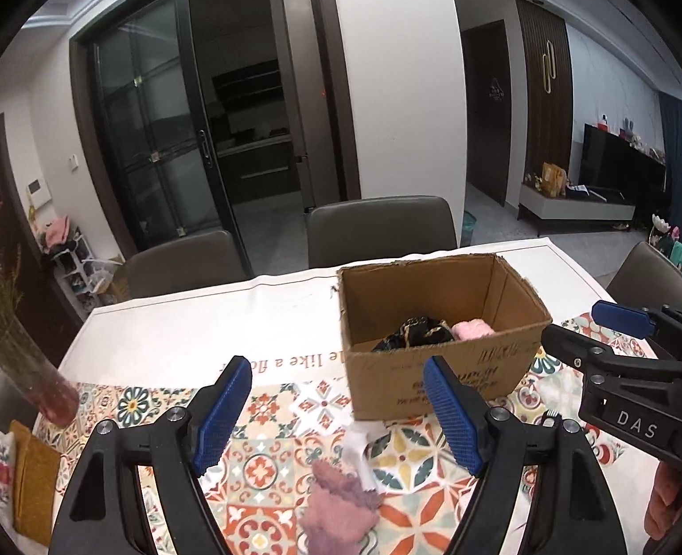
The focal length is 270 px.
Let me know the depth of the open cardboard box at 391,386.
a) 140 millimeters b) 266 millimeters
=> b)
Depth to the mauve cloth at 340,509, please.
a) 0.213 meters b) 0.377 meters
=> a)
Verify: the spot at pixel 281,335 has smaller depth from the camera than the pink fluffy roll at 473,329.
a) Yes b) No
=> b)
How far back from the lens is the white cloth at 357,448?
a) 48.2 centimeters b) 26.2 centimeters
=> b)
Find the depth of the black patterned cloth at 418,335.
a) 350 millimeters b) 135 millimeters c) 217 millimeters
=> a)
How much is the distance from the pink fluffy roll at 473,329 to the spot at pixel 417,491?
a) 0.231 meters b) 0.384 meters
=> a)
